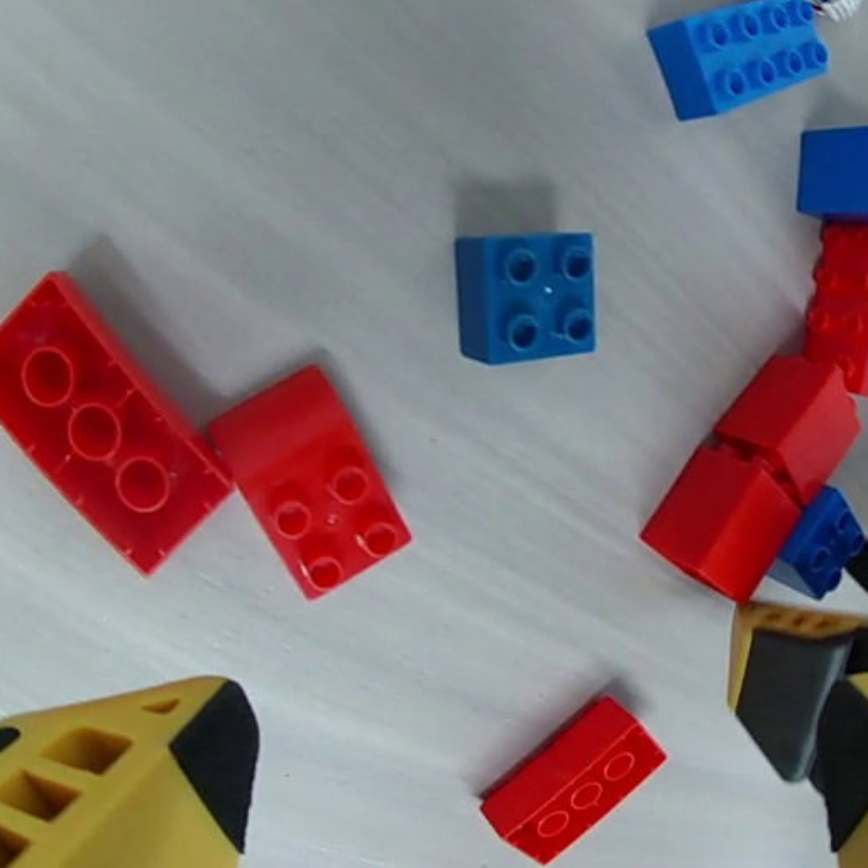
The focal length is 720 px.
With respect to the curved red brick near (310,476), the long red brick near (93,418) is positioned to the left in the frame.
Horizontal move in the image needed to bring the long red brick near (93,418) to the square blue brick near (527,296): right.
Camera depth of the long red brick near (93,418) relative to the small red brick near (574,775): closer.
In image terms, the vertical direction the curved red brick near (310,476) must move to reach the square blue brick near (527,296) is up.
